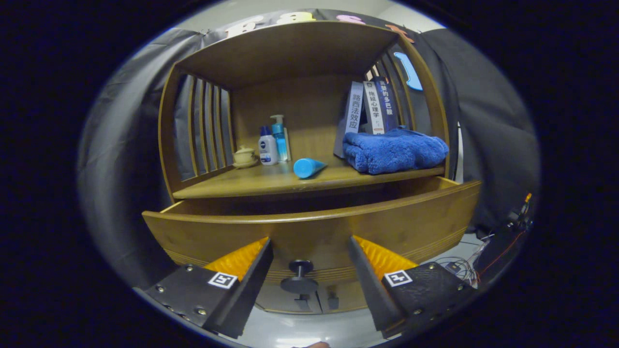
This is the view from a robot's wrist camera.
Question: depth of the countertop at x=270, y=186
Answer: 22.6 centimetres

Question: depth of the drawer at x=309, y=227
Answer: 13.6 centimetres

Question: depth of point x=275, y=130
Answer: 46.2 centimetres

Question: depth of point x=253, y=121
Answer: 52.5 centimetres

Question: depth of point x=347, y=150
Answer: 27.4 centimetres

